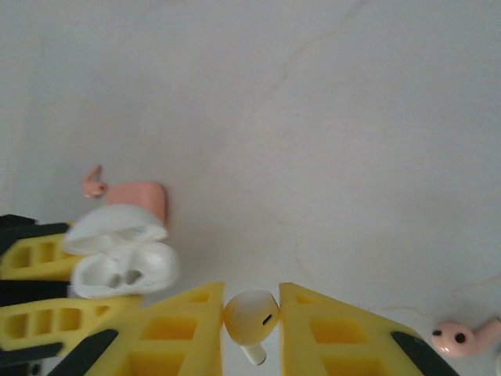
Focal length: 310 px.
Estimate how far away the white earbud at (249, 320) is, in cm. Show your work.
Real size ≈ 1.6 cm
Edges: (240, 346), (260, 290)
Size in pixels = √((260 - 240)² + (346 - 290)²) = 59 px
Depth = focal length × real size / size in pixels = 310 × 1.6 / 59 = 8.4 cm
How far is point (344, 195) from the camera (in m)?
0.183
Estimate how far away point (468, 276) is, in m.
0.151
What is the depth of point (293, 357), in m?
0.062
